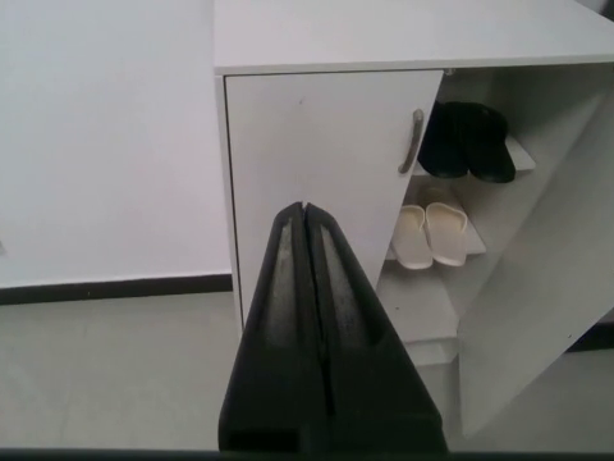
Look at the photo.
Query: depth of the spot at pixel (x=205, y=19)
(Unit: centimetres)
Result: approximately 68.5 cm
Query: Length of the straight line joining the spot at pixel (x=19, y=314) and the spot at pixel (x=441, y=168) in centimetres?
Result: approximately 114.4 cm
Query: How far is the spot at pixel (x=19, y=314) from me, looking through this camera in centimetres?
Result: approximately 110.0 cm
Query: Measure the straight-line distance from the spot at pixel (x=59, y=310) to the spot at pixel (x=494, y=238). (Unit: centimetres)
Result: approximately 111.9 cm
Query: Distance between the spot at pixel (x=523, y=48) and the spot at pixel (x=205, y=19) please
(Unit: centimetres)
Result: approximately 47.3 cm
Query: Depth of the spot at pixel (x=523, y=48) from the viewer in centimetres?
Result: approximately 53.5 cm
Query: distance from camera to the spot at pixel (x=494, y=238) in centimetres?
Result: approximately 88.7 cm
Query: Looking at this photo, what's the depth of the spot at pixel (x=59, y=310) in centimetres?
Result: approximately 112.0 cm
